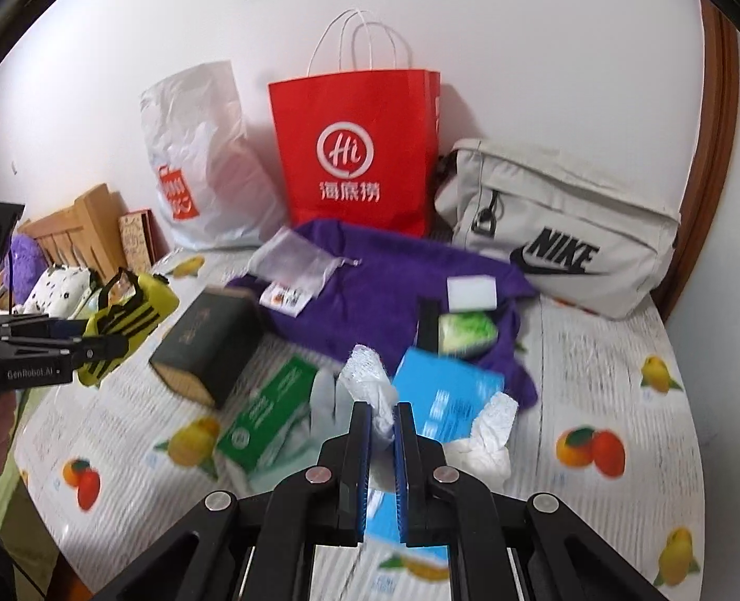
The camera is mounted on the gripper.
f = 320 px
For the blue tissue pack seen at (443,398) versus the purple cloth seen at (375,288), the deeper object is the purple cloth.
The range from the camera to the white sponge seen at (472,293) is 12.5 inches.
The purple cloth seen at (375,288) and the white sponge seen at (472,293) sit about 5.5 inches from each other.
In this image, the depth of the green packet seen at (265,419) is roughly 10.4 inches.
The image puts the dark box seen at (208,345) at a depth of 10.9 inches.
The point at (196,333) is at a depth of 11.4 inches.
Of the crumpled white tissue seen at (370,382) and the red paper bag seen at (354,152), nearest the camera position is the crumpled white tissue.
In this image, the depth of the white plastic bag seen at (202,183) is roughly 16.4 inches.
